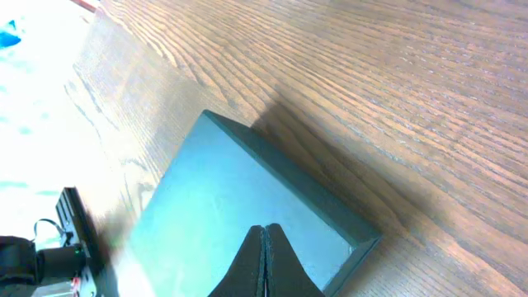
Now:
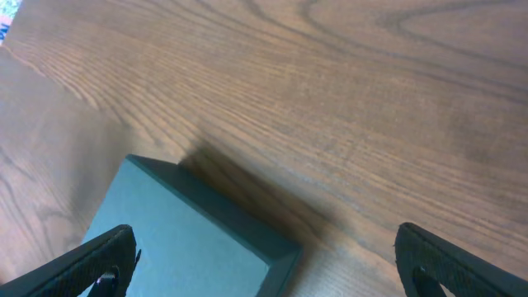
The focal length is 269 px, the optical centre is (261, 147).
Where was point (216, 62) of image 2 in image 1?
[303, 20]
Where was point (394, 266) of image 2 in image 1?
[506, 279]
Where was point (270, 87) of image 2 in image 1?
[364, 49]
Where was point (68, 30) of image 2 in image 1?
out of view
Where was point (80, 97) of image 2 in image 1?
[161, 54]
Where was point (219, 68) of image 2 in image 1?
[305, 26]
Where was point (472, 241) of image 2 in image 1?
out of view
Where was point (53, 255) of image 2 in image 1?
[130, 199]
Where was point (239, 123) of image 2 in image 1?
[322, 88]
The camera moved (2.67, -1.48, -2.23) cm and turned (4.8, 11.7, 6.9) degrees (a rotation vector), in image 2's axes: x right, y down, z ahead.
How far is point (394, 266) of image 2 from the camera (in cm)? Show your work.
Same point in image 1: (506, 279)
Lens distortion: small
Without the rotation = (506, 279) rotated by (-4.8, -11.7, -6.9) degrees = (440, 261)
Disparity in x = 440 − 394 = 46 px
Pixels from centre = 440 − 261 = 179 px
Depth = (focal length × move right − pixels from centre × move ahead) ÷ disparity = (269 × 2.67 − 179 × (-2.23)) ÷ 46 = (718.23 − (-399.17)) ÷ 46 = 1117.4 ÷ 46 = 24.3 cm
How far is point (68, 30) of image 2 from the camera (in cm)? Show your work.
Same point in image 1: out of view, so can't triangulate
Depth by eye ≈ 57.2 cm
